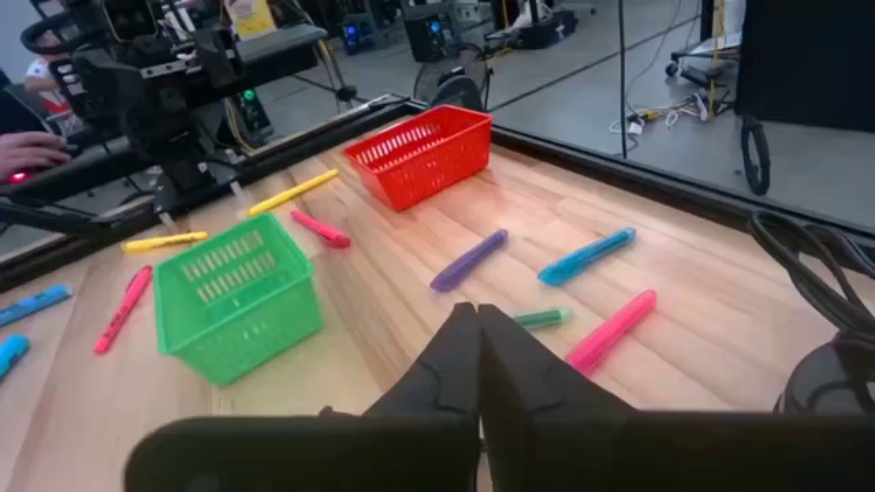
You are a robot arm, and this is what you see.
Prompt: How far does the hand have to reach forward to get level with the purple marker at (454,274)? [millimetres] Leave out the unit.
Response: 233

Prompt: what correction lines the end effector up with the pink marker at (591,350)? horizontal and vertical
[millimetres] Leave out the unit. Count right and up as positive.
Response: [83, -93]

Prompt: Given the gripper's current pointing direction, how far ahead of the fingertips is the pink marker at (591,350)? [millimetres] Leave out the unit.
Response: 128

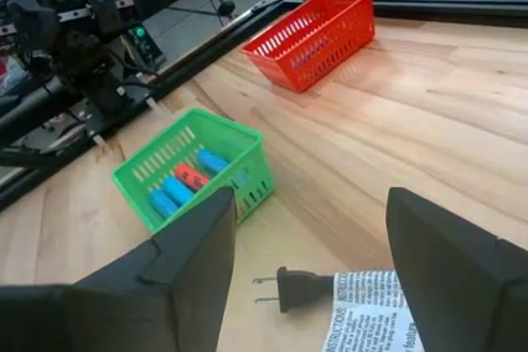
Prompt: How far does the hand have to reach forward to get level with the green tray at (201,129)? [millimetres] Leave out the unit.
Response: 317

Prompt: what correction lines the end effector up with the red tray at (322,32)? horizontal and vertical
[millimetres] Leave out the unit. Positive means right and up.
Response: [42, 6]

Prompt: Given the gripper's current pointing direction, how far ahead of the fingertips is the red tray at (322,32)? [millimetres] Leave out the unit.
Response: 372

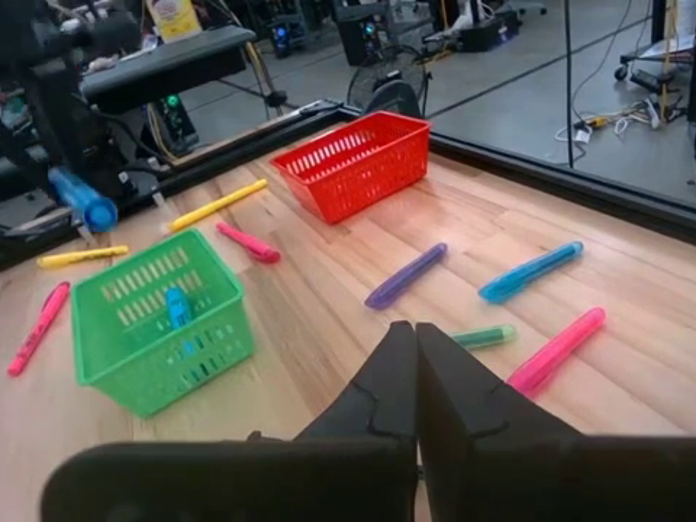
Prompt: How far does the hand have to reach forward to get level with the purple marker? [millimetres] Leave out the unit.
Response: 229

